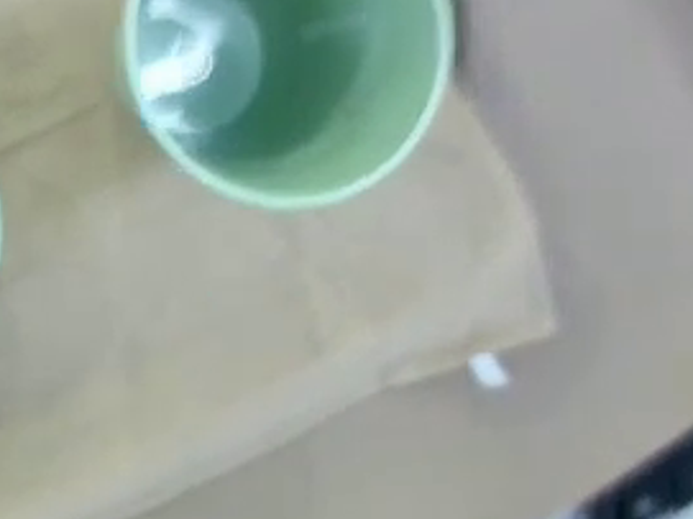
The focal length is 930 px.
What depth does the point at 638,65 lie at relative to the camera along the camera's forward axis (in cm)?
46.2

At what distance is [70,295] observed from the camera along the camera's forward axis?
0.38m

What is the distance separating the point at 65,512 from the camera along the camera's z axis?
0.38 metres

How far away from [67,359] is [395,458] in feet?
0.56

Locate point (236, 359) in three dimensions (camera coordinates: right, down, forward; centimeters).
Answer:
(-4.7, 4.3, 39.9)

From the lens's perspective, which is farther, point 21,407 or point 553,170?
point 553,170

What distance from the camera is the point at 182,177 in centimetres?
38.7

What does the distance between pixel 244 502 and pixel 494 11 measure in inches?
10.31

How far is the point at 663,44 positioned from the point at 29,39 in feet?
1.04

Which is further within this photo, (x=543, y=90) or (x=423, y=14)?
(x=543, y=90)

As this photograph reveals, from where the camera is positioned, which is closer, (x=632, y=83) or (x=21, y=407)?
(x=21, y=407)

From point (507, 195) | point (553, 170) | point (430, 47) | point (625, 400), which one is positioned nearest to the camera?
point (430, 47)

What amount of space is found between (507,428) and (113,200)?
0.23 metres

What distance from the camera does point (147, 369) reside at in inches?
15.39

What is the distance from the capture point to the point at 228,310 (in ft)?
1.31

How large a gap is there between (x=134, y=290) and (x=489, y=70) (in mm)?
195

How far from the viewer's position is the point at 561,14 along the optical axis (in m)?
0.44

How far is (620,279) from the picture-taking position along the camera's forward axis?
0.48 meters

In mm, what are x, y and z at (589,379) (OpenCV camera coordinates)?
(132, 63, 487)

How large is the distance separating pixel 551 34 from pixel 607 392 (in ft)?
0.63

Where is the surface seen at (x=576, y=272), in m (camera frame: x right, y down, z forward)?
(0.119, 0.006, 0.471)

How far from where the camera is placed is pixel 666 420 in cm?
51.2

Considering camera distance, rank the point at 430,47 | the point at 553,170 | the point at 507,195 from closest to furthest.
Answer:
the point at 430,47 → the point at 507,195 → the point at 553,170
